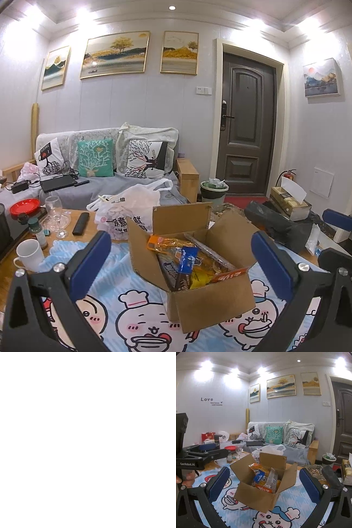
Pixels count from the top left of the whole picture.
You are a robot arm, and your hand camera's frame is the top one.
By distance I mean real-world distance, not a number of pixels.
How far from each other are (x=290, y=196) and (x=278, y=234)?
153mm

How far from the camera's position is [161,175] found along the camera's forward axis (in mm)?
1571

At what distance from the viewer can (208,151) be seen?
6.008ft

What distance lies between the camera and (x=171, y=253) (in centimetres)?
27.6

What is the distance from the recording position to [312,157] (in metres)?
1.436

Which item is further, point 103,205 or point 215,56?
point 215,56

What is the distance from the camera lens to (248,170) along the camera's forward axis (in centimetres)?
214.5

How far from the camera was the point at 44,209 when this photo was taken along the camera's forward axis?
0.540 metres

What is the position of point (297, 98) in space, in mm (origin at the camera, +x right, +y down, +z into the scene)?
(1584, -1049, 1567)

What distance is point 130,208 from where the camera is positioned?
43.4 cm

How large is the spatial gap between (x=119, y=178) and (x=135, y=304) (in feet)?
4.295

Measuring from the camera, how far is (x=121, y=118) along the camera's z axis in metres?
1.665

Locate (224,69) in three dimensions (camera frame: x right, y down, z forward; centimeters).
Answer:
(61.8, -138.9, 176.2)

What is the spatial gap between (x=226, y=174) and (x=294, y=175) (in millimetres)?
945

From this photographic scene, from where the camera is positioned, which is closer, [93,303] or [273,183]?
[93,303]

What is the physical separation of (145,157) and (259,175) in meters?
1.609

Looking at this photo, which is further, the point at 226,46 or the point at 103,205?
the point at 226,46
